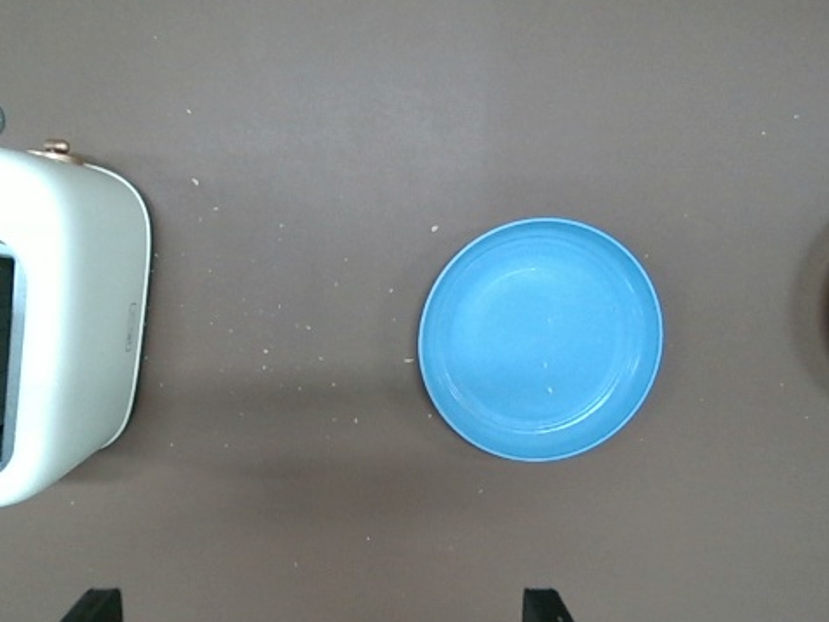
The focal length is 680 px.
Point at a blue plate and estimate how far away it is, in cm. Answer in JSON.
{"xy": [542, 330], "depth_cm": 55.9}
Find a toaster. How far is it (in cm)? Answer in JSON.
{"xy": [35, 234], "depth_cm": 38.9}
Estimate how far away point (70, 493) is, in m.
0.581
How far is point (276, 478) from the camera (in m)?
0.582
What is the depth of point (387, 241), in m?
0.554
